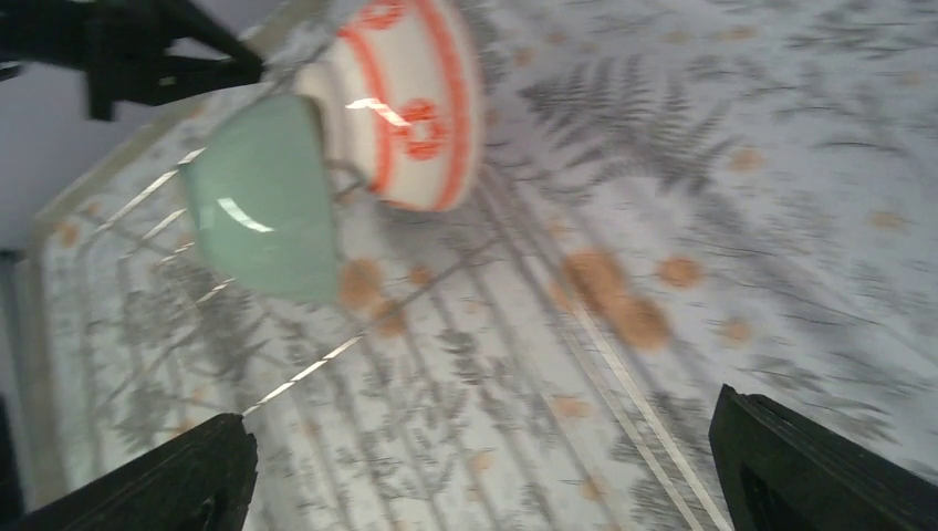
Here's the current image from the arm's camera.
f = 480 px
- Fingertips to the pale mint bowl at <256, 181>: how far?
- From the end effector fingertips to the pale mint bowl at <256, 181> it is 17.4 cm.
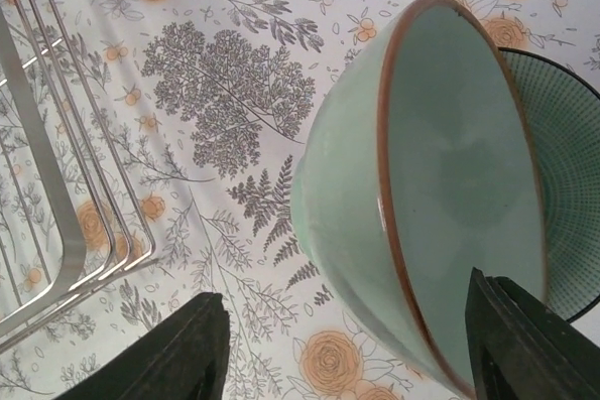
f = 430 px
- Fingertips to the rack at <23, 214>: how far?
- From the end effector fingertips to the rack at <23, 214> it is 37.2 cm.
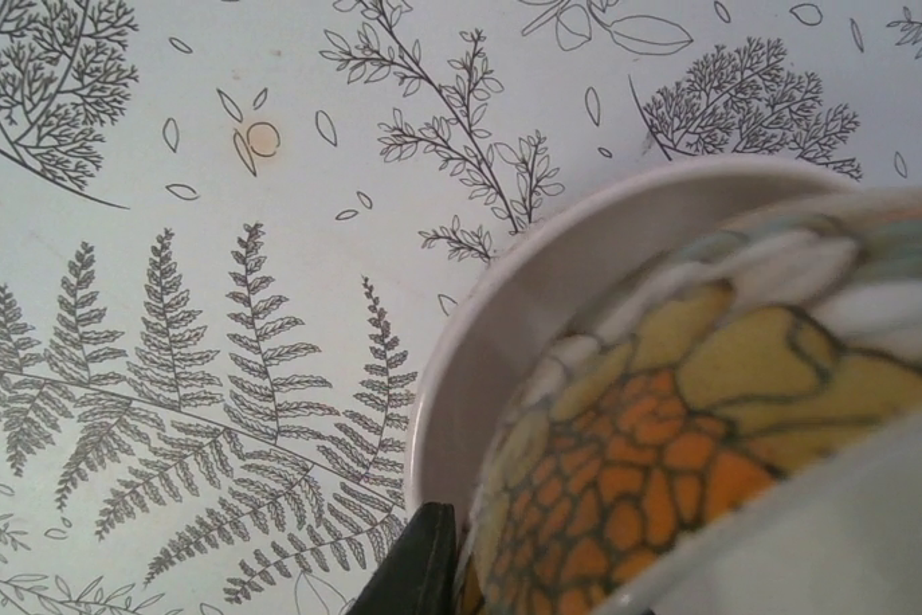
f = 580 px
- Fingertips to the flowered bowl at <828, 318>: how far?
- From the end effector fingertips to the flowered bowl at <828, 318> it is 6.2 cm.
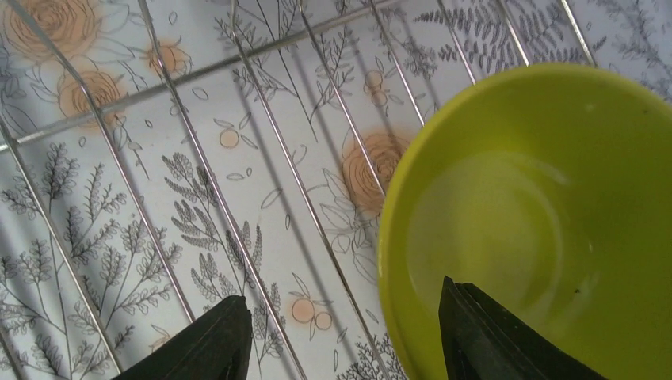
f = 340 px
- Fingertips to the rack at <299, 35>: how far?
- From the end effector fingertips to the rack at <299, 35> it is 13.7 cm.
